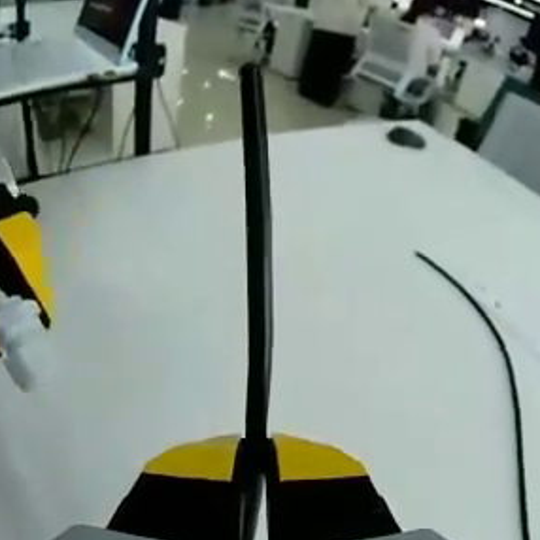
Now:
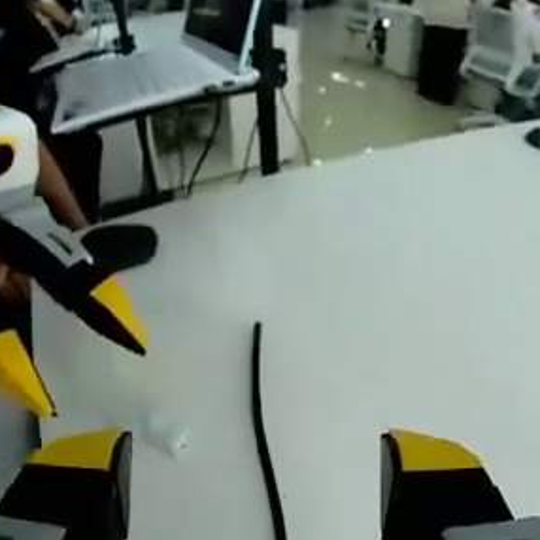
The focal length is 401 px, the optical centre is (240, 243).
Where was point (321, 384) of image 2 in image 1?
[181, 330]
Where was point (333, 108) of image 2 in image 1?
[215, 104]
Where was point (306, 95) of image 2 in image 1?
[190, 89]
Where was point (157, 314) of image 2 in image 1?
hidden
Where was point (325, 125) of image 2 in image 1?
[206, 120]
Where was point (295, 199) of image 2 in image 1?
[167, 176]
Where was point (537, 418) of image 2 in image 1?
[380, 363]
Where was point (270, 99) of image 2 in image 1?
[147, 89]
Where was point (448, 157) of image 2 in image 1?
[310, 149]
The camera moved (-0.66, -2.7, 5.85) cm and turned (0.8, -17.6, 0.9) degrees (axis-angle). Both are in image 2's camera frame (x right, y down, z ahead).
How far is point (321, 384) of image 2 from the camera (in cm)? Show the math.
Match in image 1: (181, 330)
Lens distortion: too large to triangulate
Depth by eye ≈ 30.2 cm
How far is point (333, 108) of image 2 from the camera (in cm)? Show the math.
Match in image 1: (215, 104)
Lens distortion: too large to triangulate
Depth by eye ≈ 304.0 cm
